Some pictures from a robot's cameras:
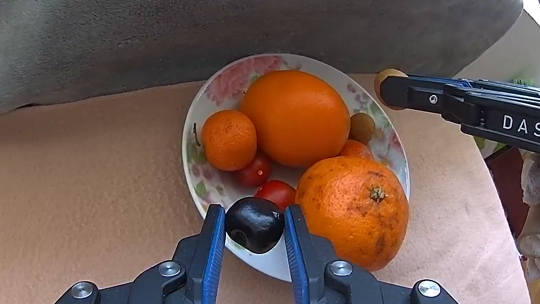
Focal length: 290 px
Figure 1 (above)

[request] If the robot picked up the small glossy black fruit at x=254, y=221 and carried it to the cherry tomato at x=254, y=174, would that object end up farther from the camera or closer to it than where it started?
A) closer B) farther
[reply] B
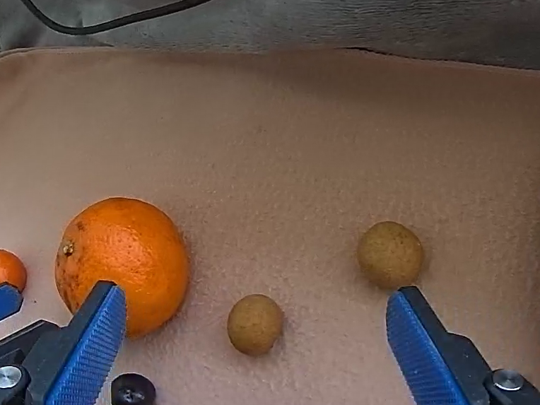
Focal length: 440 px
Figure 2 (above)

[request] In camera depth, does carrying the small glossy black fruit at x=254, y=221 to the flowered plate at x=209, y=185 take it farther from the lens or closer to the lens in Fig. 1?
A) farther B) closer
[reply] A
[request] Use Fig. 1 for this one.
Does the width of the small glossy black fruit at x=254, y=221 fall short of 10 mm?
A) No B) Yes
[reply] A
